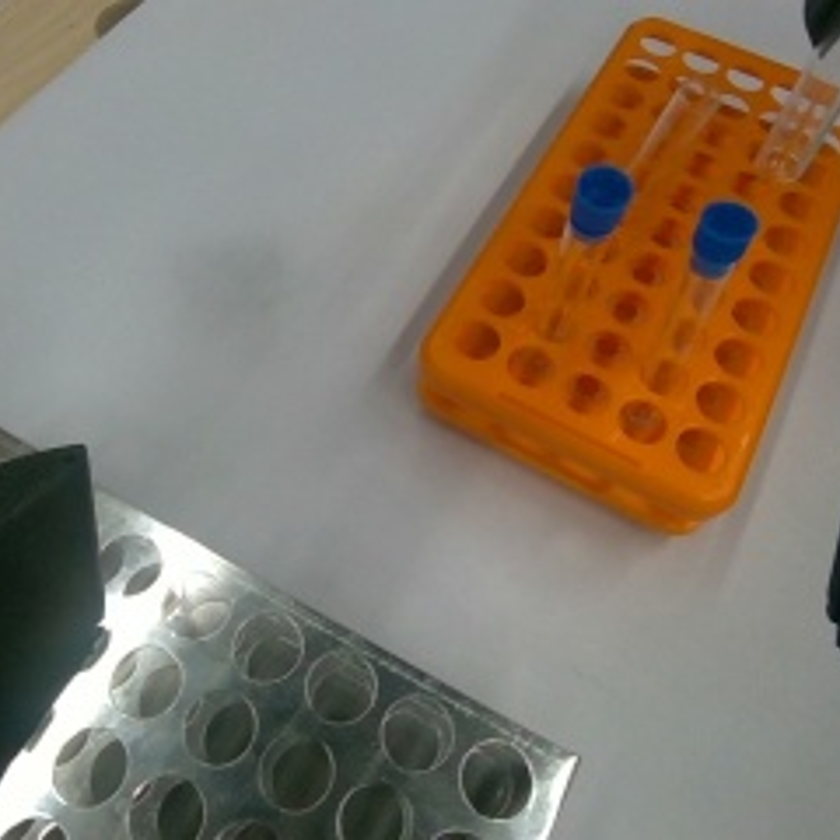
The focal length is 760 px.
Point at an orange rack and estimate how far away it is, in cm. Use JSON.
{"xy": [537, 393], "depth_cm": 27.6}
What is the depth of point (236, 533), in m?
0.30
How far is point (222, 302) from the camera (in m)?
0.35
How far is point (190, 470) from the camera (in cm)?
30.9
